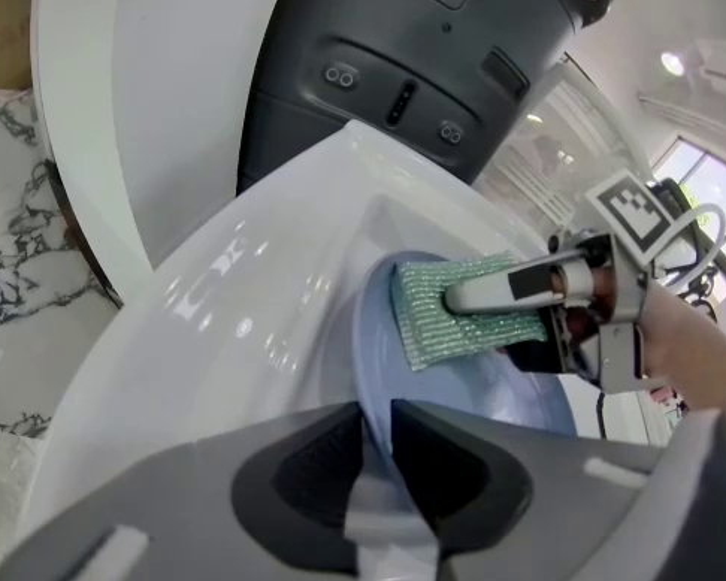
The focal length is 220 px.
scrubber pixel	<462, 314>
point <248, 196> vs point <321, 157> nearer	point <248, 196>
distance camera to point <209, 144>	266 millimeters
